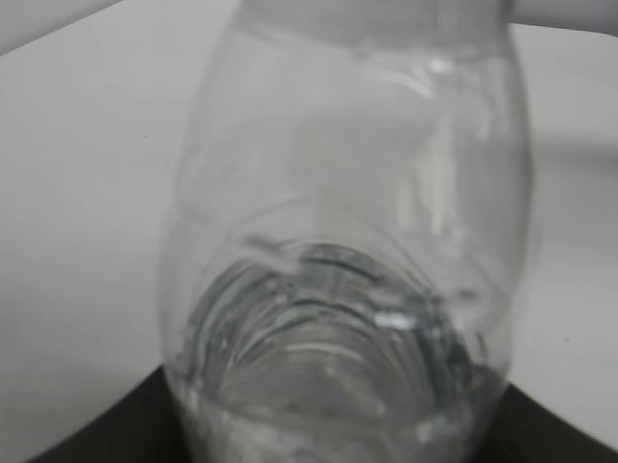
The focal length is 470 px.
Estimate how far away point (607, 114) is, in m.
0.394
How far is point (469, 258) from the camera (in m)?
0.261
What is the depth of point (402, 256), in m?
0.256
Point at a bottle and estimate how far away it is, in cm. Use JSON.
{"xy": [344, 259], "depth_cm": 24.6}
